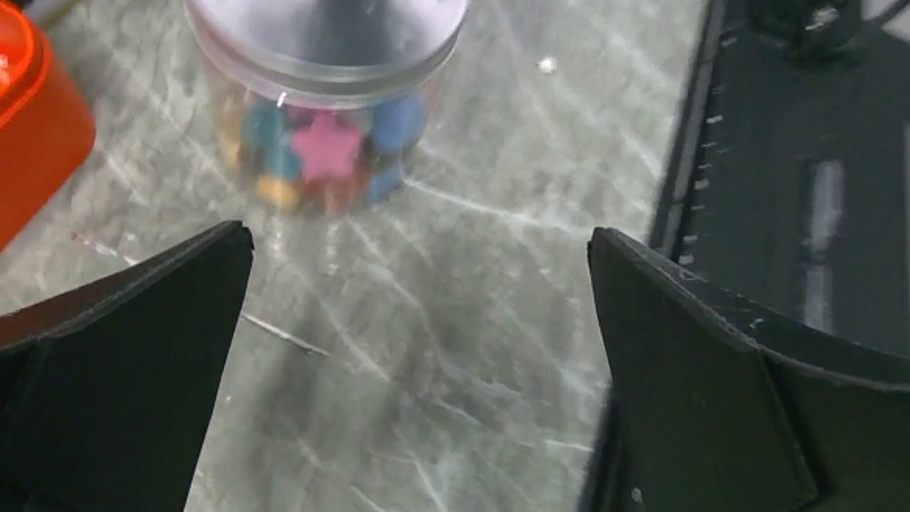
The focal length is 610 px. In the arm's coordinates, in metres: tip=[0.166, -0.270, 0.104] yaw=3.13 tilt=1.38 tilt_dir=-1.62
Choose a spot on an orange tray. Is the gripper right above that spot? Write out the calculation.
Orange tray: pixel (28, 137)
Where the gripper would land: (377, 333)
Error right in the picture ~ -0.125 m
Error up in the picture ~ 0.047 m
Picture right, in the arm's axes = (cos(yaw), sin(yaw)) = (cos(3.13), sin(3.13)) = (-1.000, 0.012)
Picture up, in the arm's axes = (-sin(yaw), cos(yaw)) = (-0.012, -1.000)
Move = error right * picture right + error up * picture up = -0.125 * (-1.000, 0.012) + 0.047 * (-0.012, -1.000) = (0.124, -0.049) m
Target = tip + move = (0.166, -0.270) + (0.124, -0.049) = (0.290, -0.319) m
Length of the move = sqrt(0.124**2 + (-0.049)**2) = 0.133 m
Lined up (within 0.02 m)? 0.133 >= 0.02, so no
